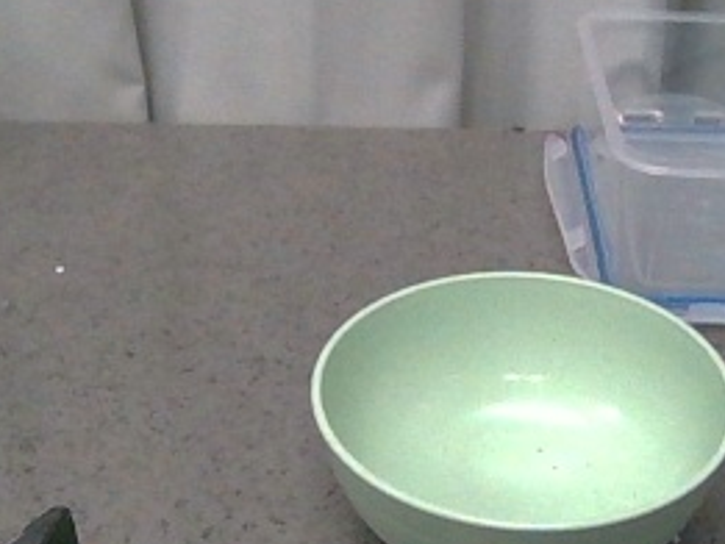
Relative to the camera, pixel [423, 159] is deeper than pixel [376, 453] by 27.4cm.
